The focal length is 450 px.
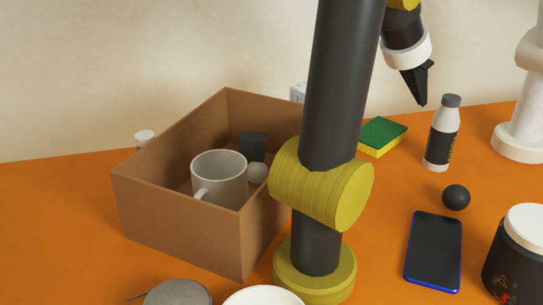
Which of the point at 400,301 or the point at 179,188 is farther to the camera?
the point at 179,188

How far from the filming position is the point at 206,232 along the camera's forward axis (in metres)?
0.571

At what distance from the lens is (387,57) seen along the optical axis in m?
0.626

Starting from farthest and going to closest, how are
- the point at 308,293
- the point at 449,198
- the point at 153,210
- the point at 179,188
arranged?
the point at 179,188 → the point at 449,198 → the point at 153,210 → the point at 308,293

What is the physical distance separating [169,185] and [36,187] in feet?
0.779

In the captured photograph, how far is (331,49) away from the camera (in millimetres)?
422

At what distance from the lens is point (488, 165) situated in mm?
827

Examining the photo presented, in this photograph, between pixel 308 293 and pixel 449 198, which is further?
pixel 449 198

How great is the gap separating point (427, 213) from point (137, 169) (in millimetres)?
446

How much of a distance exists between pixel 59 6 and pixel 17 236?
490 mm

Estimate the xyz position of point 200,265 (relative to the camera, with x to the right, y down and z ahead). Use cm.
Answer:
(-9.6, 15.4, 61.4)

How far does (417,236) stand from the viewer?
65.8 centimetres

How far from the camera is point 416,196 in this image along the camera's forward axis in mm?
749

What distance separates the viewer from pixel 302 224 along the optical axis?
0.522 m

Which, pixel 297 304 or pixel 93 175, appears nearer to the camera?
pixel 297 304

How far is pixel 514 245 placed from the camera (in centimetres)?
52.4

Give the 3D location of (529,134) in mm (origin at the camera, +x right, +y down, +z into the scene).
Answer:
(471, -33, 820)

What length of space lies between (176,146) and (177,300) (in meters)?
0.271

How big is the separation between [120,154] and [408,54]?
1.799 ft

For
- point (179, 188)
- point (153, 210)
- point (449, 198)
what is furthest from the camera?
point (179, 188)

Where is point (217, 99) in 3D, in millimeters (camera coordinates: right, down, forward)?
(-96, -95, 805)

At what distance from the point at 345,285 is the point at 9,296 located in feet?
1.402

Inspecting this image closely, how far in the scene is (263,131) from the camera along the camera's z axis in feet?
2.728
